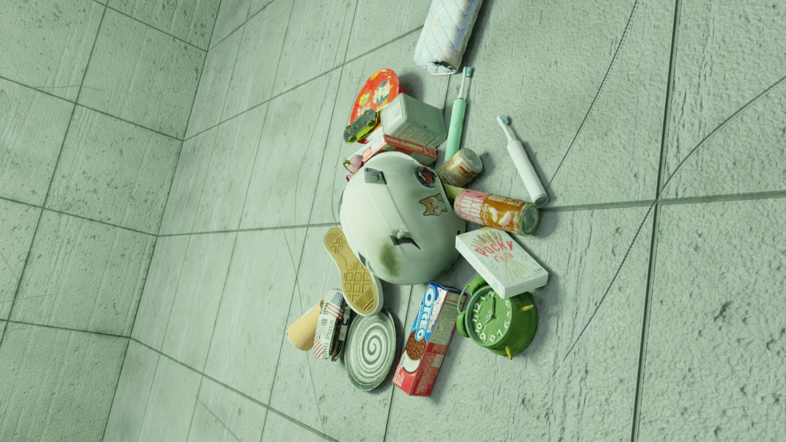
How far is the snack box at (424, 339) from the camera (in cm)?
104.3
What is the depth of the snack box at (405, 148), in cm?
118.7
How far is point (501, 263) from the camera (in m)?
0.930
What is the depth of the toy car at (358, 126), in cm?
133.7
